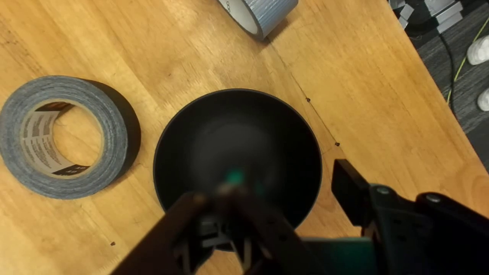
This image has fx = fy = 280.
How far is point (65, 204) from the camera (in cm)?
34.6
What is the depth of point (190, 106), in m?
0.266
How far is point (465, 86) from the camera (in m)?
1.234
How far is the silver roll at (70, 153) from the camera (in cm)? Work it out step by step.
True size ≈ 12.7 cm
Edge pixels: (70, 77), (70, 198)
Size in pixels = 198 − 77 = 121 px
Distance = focal length × true size ÷ size in pixels = 280 × 12.7 ÷ 121 = 29.4 cm
